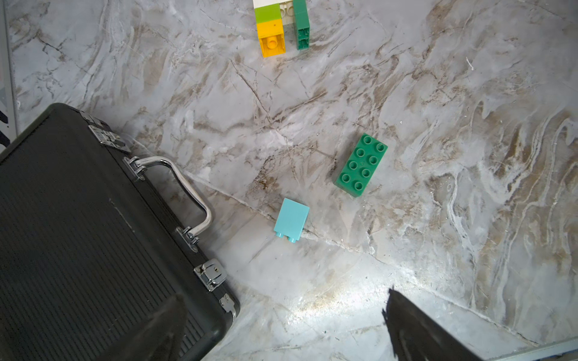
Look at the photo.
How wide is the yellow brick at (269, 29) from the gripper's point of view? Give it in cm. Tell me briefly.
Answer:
For the yellow brick at (269, 29), the width is 3.2 centimeters.
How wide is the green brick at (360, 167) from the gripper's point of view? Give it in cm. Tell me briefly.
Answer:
For the green brick at (360, 167), the width is 3.1 centimeters.
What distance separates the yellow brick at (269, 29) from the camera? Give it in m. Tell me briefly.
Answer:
The distance between the lens and the yellow brick at (269, 29) is 0.247 meters.
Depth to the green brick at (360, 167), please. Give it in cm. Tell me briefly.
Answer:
Measured from the camera, the green brick at (360, 167) is 23.3 centimeters away.
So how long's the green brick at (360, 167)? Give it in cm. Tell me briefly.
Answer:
The maximum extent of the green brick at (360, 167) is roughly 6.7 centimeters.
